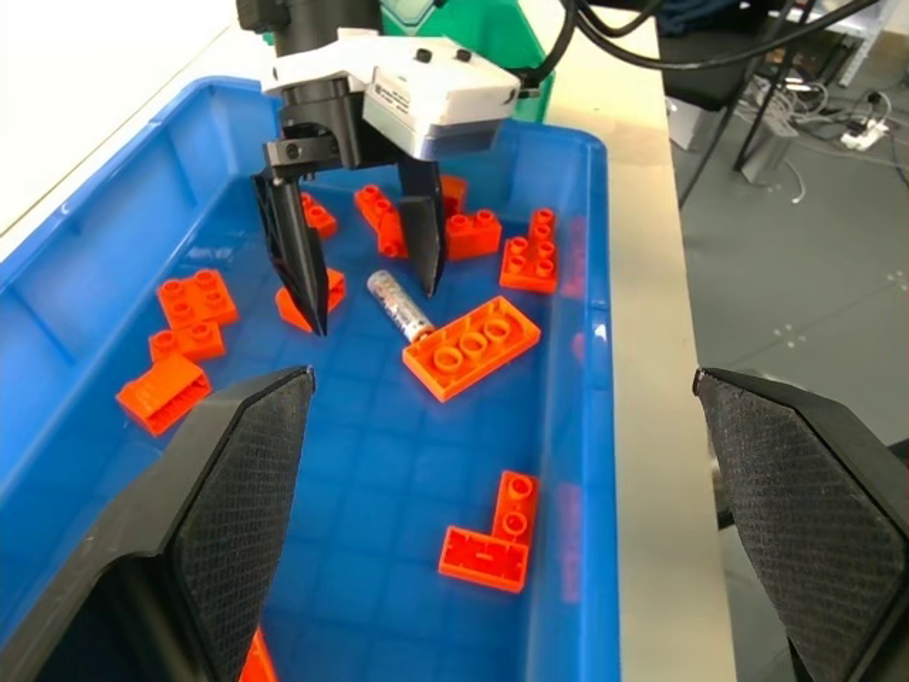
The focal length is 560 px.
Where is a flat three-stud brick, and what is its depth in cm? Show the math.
Position in the image: (472, 347)
Endpoints: (455, 320), (489, 374)
Apparent span = √((489 - 455)² + (374 - 320)²) = 64 px
Actual span ≈ 3.0 cm
Distance = focal length × actual span / apparent span = 560 × 3.0 / 64 = 26.2 cm
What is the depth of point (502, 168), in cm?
31.3
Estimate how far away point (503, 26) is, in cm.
38.6
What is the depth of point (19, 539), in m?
0.20
